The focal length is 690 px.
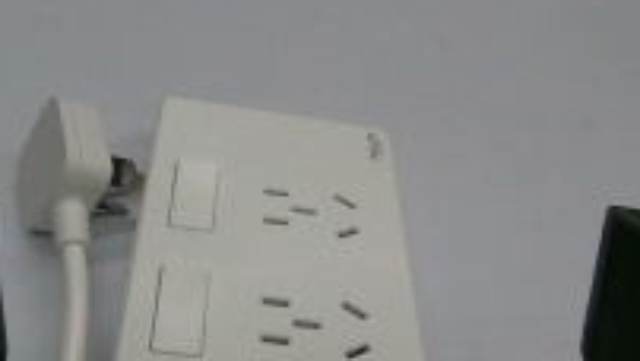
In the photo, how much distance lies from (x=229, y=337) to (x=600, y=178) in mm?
201

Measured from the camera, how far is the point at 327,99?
0.309m

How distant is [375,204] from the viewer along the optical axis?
0.233m

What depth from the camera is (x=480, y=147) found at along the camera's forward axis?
1.016 feet

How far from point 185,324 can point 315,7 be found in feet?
0.730

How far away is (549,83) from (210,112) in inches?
7.51

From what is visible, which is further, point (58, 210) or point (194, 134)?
point (194, 134)

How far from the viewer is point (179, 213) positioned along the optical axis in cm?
20.8

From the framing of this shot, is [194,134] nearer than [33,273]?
No

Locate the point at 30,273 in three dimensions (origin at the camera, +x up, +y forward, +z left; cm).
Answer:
(-2.9, 20.8, 9.2)

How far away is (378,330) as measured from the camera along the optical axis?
7.73 inches

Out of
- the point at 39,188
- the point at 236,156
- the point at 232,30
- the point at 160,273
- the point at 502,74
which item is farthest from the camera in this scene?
the point at 502,74

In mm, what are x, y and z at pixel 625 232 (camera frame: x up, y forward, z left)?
(-7, 95, -40)

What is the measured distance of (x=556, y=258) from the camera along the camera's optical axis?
0.271 m

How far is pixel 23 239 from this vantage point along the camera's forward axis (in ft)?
0.712

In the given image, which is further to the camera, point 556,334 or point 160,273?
point 556,334

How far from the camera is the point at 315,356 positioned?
185 millimetres

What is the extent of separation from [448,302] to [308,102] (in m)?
0.109

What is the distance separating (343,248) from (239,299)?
0.040m

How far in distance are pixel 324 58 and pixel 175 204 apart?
5.66 inches

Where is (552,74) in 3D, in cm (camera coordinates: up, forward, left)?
(5.3, 36.6, -11.6)

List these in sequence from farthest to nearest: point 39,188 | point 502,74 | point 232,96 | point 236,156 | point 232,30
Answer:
point 502,74, point 232,30, point 232,96, point 236,156, point 39,188

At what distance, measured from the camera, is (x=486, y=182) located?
29.4cm
